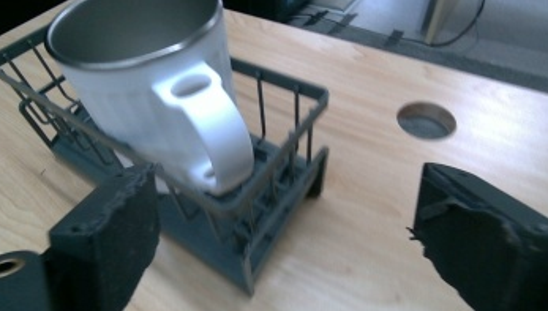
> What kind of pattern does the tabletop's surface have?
It has a light wood-grain pattern.
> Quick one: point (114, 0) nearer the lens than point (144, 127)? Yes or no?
No.
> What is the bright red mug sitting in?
The mug is white, and it's in a dark rack.
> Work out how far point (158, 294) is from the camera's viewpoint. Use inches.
8.8 inches.
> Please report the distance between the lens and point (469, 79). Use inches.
13.6 inches.
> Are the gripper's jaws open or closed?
The gripper is open, with a wide gap between its two black jaws.
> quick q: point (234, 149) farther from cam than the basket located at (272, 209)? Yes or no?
No.
